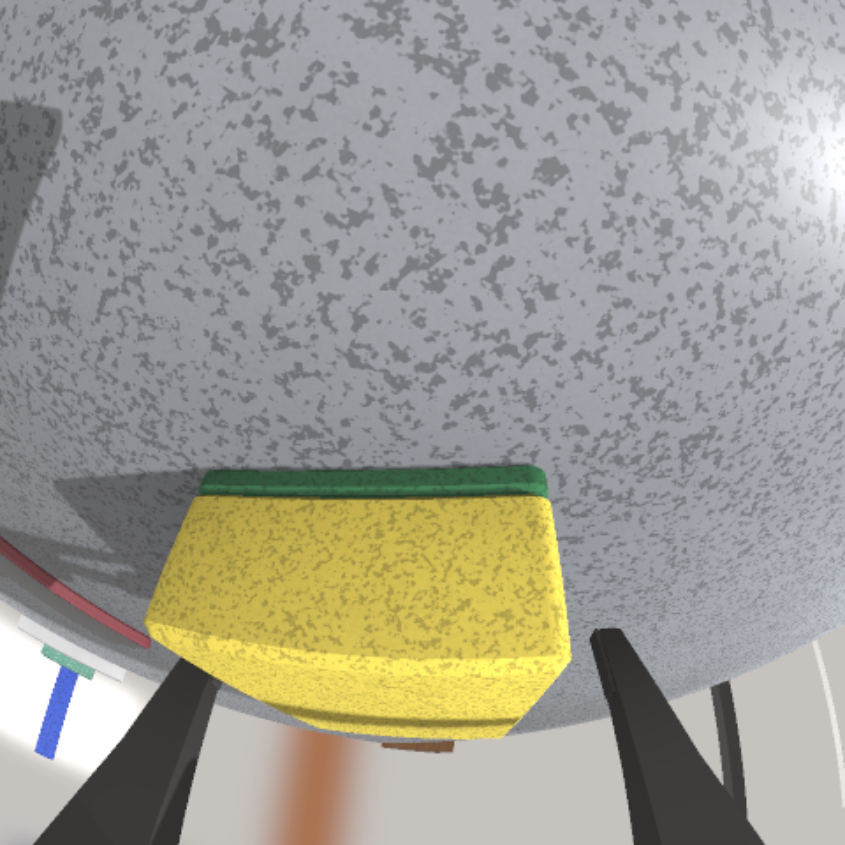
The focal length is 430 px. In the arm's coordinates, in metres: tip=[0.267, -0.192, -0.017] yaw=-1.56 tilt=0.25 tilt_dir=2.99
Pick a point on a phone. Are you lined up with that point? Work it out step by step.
Phone: at (46, 583)
Going straight down, the gripper lands at: (416, 606)
Offset right in the picture ≈ -0.207 m
Offset up in the picture ≈ -0.067 m, ignoring height (the point only appears above the landing spot because of the viewpoint)
Picture right, in the arm's axes = (cos(yaw), sin(yaw)) = (cos(-1.56), sin(-1.56)) = (0.011, -1.000)
Picture up, in the arm's axes = (-sin(yaw), cos(yaw)) = (1.000, 0.011)
Move = offset right * picture right + offset up * picture up = -0.207 * (0.011, -1.000) + (-0.067) * (1.000, 0.011) = (-0.069, 0.206) m
Goal = tip + move = (0.267, -0.192) + (-0.069, 0.206) = (0.198, 0.014) m
Length of the move = sqrt((-0.069)^2 + 0.206^2) = 0.217 m
Lined up (within 0.02 m)? 0.217 >= 0.02, so no
